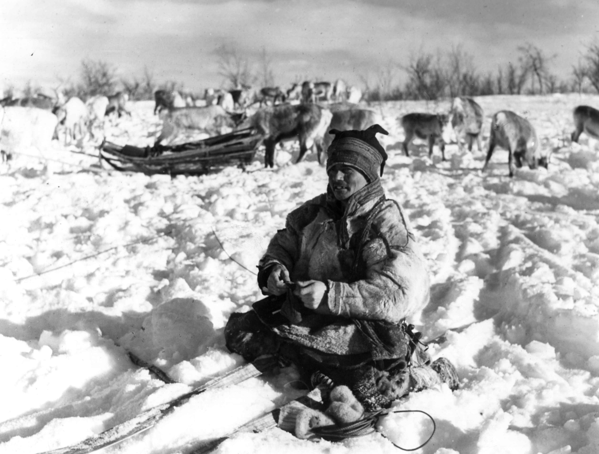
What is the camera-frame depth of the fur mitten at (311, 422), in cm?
299.2
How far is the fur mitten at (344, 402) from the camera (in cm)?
305.3
